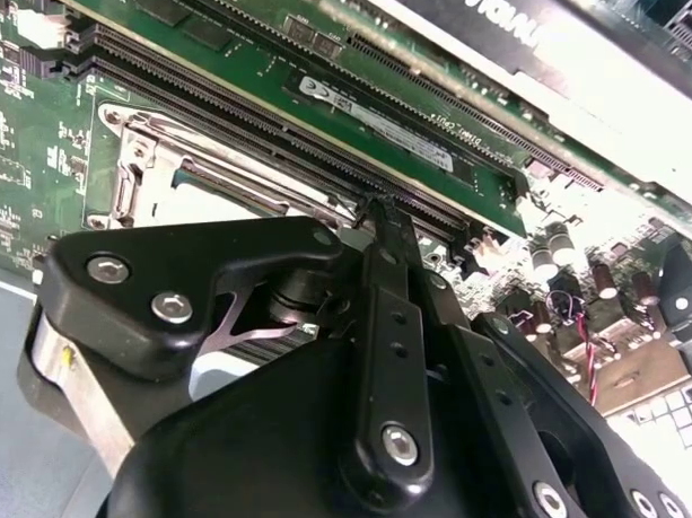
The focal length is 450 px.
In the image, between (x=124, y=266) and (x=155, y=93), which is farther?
(x=155, y=93)

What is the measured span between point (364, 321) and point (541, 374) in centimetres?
4.7

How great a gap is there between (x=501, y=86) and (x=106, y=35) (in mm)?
118

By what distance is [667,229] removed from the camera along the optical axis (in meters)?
0.152

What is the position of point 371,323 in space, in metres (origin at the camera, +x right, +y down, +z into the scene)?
(0.005, 0.013, 0.088)

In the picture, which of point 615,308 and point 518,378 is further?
point 615,308

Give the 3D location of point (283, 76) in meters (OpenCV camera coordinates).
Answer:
(-0.016, -0.047, 0.115)

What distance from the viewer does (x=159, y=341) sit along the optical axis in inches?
2.71

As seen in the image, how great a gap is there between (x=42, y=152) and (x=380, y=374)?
0.527 feet

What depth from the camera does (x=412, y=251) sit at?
0.134 meters

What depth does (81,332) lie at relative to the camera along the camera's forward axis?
0.071 metres

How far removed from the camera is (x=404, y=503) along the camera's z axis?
61 millimetres

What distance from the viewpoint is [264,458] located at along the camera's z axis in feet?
0.203

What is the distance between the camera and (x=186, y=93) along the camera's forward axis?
0.140 metres

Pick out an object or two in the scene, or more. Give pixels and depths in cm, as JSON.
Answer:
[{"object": "green memory stick", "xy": [374, 119], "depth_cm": 12.1}]

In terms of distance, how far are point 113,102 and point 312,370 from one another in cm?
12.1

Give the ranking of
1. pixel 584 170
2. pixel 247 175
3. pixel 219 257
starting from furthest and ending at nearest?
pixel 247 175
pixel 219 257
pixel 584 170

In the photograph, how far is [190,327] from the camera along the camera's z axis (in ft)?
0.239
